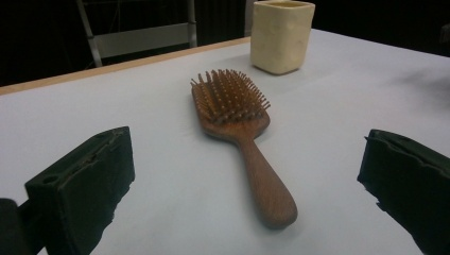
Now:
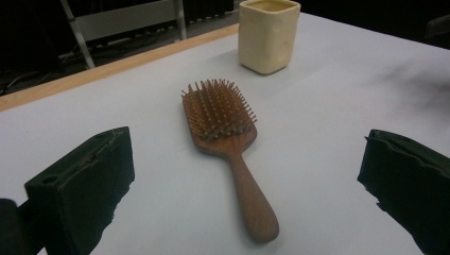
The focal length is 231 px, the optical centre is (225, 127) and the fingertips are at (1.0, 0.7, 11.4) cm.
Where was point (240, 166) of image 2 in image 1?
[251, 148]
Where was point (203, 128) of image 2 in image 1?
[212, 109]
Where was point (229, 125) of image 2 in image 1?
[240, 109]
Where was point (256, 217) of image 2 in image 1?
[270, 196]
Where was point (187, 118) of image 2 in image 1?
[195, 103]
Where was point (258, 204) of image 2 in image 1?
[272, 184]
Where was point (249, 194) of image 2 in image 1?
[262, 174]
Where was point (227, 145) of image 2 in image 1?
[238, 128]
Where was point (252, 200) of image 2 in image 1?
[264, 179]
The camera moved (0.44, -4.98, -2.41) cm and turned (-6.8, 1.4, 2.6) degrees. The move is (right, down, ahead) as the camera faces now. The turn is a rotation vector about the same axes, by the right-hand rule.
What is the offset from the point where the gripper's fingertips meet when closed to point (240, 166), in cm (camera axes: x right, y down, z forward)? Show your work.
Match in image 1: (251, 148)
Lens distortion: small
Without the rotation = (251, 148) rotated by (6.8, -1.4, -2.6) degrees = (246, 119)
Disparity in y = 119 - 166 = -47 px
Pixels from centre = 119 - 127 = -8 px
Depth = (focal length * move down - pixels from centre * move ahead) / disparity = (231 * (-4.98) - (-8) * (-2.41)) / (-47) = (-1150.38 - 19.28) / (-47) = -1169.66 / (-47) = 24.9 cm
Right of the camera = (x - centre x) * depth / focal length = (240 - 225) * 24.9 / 231 = 1.6 cm
Down from the camera = (y - centre y) * depth / focal length = (166 - 127) * 24.9 / 231 = 4.2 cm
Offset = (right, down, depth) - fingertips = (1.6, 4.2, 24.9) - (1.0, 0.7, 11.4) = (0.6, 3.5, 13.5) cm
Would the fingertips close on that exact spot? no
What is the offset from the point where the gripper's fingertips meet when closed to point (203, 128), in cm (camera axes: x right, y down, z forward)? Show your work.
Match in image 1: (212, 109)
Lens distortion: small
Without the rotation = (212, 109) rotated by (6.8, -1.4, -2.6) degrees = (205, 82)
Disparity in y = 82 - 128 = -46 px
Pixels from centre = 82 - 127 = -45 px
Depth = (focal length * move down - pixels from centre * move ahead) / disparity = (231 * (-4.98) - (-45) * (-2.41)) / (-46) = (-1150.38 - 108.45) / (-46) = -1258.83 / (-46) = 27.4 cm
Right of the camera = (x - centre x) * depth / focal length = (203 - 225) * 27.4 / 231 = -2.6 cm
Down from the camera = (y - centre y) * depth / focal length = (128 - 127) * 27.4 / 231 = 0.1 cm
Offset = (right, down, depth) - fingertips = (-2.6, 0.1, 27.4) - (1.0, 0.7, 11.4) = (-3.6, -0.6, 16.0) cm
Would the fingertips close on that exact spot? no
